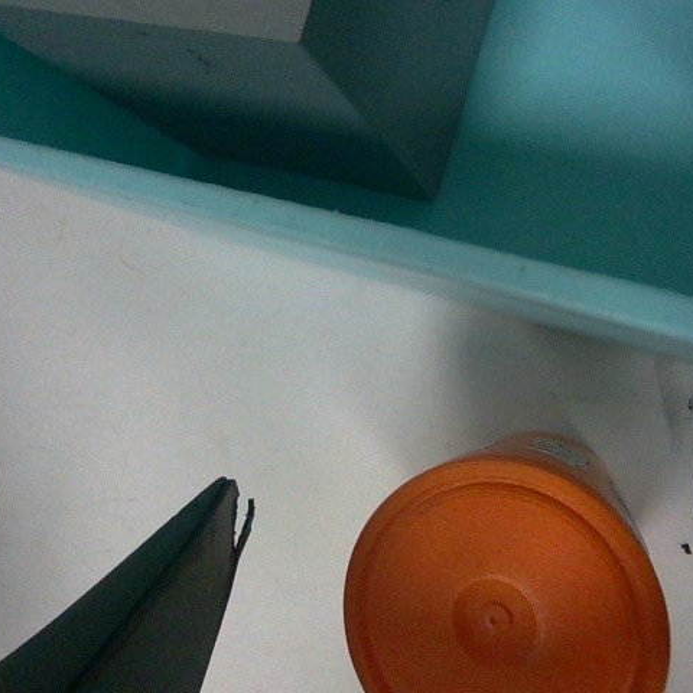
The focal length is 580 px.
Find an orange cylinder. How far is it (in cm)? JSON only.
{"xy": [501, 573], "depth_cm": 8.1}
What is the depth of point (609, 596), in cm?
7.7
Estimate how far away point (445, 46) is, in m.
0.143
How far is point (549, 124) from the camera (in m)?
0.159
